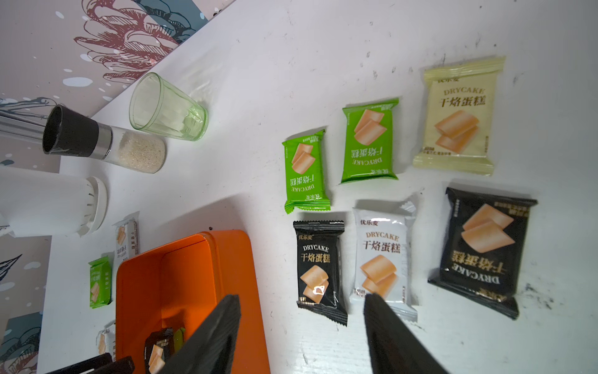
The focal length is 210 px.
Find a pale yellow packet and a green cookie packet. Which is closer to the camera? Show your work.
Pale yellow packet: pixel (462, 86), depth ≈ 17.3 cm
Green cookie packet: pixel (368, 146), depth ≈ 20.0 cm
Depths: 17.3 < 20.0
Closer: pale yellow packet
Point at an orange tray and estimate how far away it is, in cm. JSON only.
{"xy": [173, 283], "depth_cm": 31.2}
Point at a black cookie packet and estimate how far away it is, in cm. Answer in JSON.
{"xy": [480, 261], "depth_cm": 15.3}
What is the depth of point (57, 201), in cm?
37.3
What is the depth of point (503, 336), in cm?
15.3
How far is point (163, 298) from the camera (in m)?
0.32
